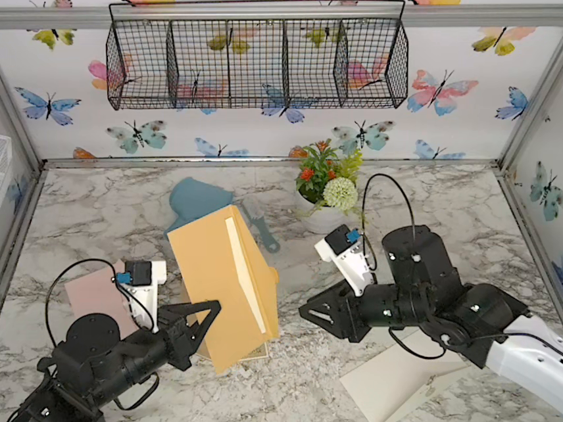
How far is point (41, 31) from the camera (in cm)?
100.0
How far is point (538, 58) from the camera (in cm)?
103.7
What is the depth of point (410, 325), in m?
0.629
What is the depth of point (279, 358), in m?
0.925
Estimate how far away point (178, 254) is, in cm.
66.6
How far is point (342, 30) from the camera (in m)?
0.955
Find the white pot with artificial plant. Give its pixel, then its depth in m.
(327, 194), 0.966 m
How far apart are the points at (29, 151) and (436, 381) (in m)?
1.028
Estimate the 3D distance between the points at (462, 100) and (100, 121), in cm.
84.5
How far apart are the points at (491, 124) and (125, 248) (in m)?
0.899
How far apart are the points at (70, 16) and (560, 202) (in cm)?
108.4
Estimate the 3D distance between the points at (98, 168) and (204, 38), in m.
0.461
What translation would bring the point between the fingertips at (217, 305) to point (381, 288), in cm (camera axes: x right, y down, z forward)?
21.9, -3.2, -5.4
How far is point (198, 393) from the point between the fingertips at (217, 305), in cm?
26.0
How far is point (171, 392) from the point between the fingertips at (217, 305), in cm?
27.2
